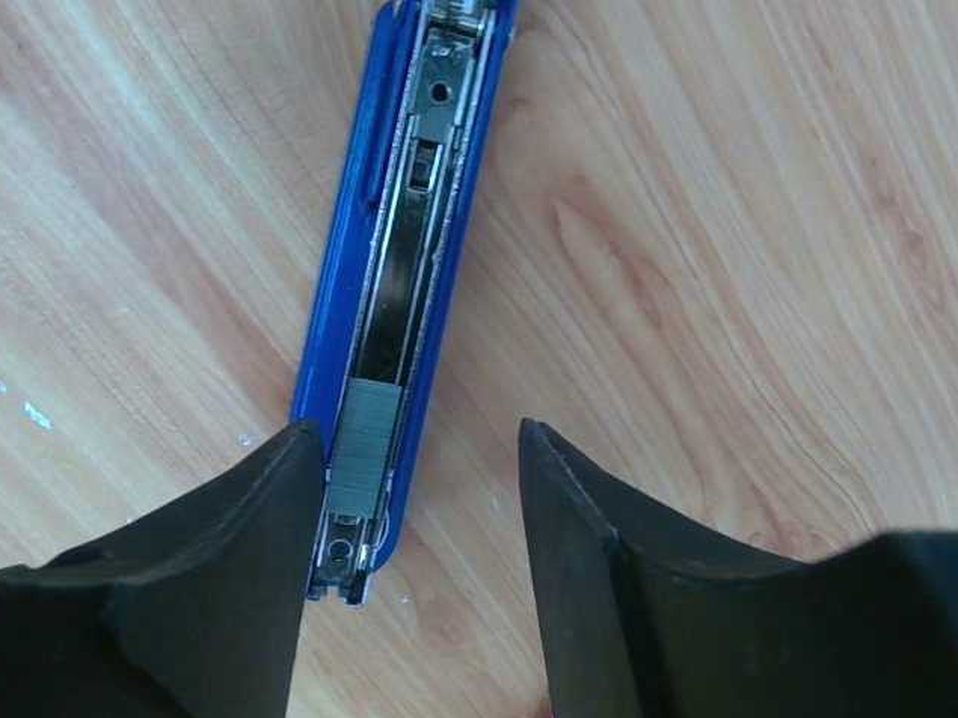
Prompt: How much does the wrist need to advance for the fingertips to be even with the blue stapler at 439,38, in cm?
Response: 6 cm

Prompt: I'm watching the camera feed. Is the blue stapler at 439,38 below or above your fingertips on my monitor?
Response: above

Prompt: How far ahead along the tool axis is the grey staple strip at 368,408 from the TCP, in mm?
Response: 6 mm

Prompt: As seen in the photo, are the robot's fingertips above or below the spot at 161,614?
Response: above

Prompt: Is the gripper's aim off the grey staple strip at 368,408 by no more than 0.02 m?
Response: yep

